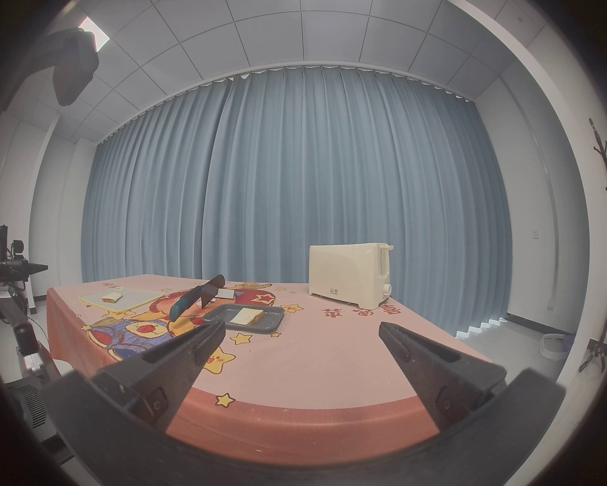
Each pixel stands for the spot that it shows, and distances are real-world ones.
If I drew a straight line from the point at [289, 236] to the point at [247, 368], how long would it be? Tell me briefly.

About 1050 mm apart.

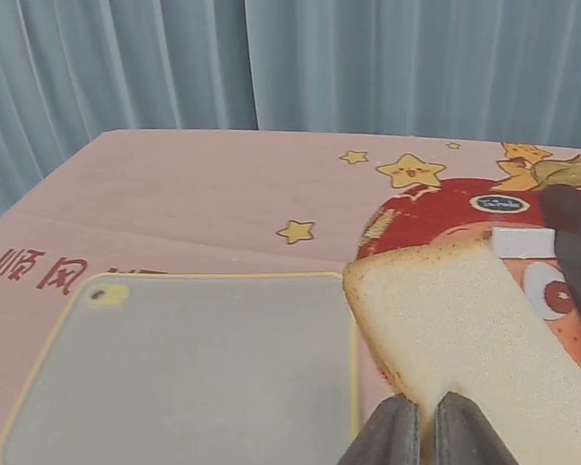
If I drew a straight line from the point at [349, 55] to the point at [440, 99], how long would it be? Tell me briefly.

About 272 mm apart.

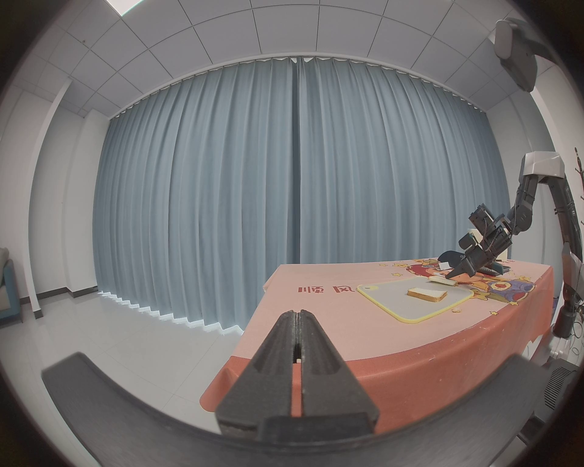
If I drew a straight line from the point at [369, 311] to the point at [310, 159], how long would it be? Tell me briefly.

About 1190 mm apart.

